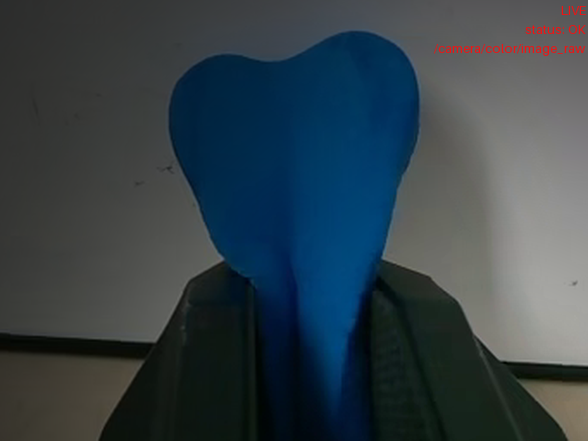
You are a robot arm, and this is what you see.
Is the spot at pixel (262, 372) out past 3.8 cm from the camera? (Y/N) Y
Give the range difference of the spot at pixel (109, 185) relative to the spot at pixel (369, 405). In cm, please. 4.5 cm
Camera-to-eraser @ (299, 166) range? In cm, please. 9.1 cm
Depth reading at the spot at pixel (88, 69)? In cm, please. 11.5 cm
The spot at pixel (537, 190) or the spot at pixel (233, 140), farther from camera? the spot at pixel (537, 190)
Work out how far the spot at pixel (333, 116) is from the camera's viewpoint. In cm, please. 9.4 cm
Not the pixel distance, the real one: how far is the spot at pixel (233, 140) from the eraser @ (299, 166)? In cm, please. 1.0 cm
